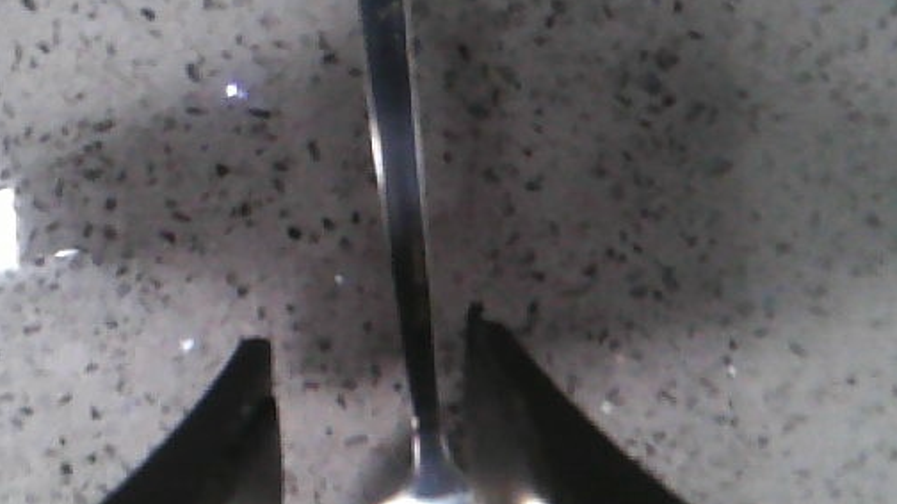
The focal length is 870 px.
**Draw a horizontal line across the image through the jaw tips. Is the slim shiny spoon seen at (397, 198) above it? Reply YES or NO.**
YES.

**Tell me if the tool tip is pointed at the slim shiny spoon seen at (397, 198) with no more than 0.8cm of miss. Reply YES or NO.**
NO.

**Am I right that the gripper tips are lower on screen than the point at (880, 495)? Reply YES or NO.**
NO.

